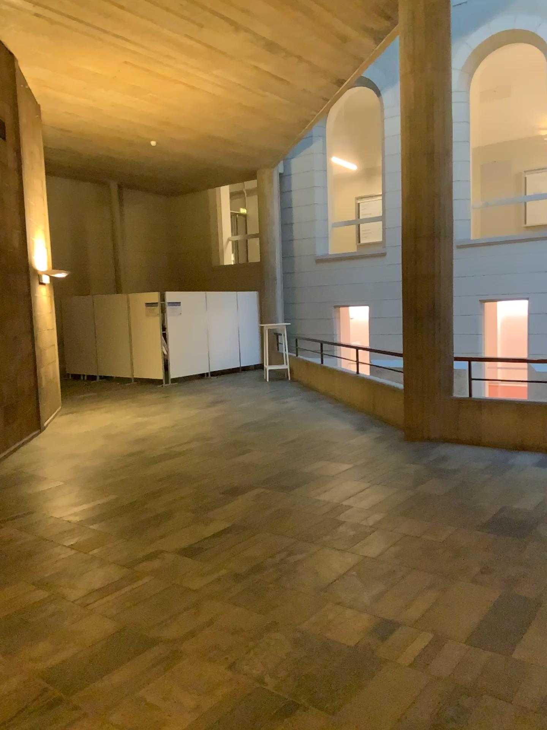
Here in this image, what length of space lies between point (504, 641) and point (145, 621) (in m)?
1.69

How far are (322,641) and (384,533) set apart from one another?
4.50 feet

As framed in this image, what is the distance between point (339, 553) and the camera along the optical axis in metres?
3.73

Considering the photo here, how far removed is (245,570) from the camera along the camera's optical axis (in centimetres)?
353

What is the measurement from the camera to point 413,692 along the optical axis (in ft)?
7.84

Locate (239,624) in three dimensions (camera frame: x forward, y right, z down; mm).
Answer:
(2926, -159, 1292)

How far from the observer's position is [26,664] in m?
2.65

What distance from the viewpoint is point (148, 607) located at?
10.2 feet

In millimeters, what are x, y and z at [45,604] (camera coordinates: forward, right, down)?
(3189, -1194, 1303)

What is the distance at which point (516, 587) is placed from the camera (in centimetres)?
321

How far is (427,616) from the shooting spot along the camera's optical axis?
116 inches

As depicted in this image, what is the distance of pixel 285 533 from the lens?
4078 millimetres

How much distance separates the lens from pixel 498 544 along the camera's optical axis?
377 cm

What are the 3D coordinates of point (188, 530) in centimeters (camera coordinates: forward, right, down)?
(416, -58, 119)
